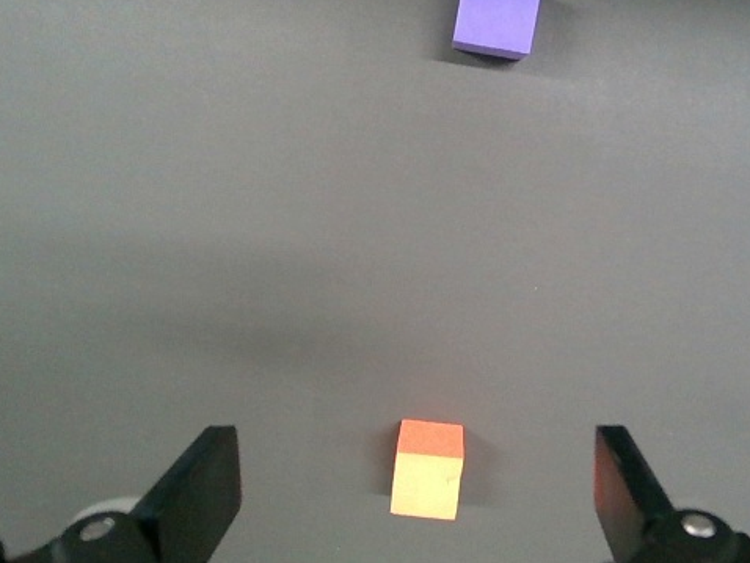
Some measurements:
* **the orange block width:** 2.3 inches.
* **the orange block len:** 3.3 inches.
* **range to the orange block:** 21.7 inches.
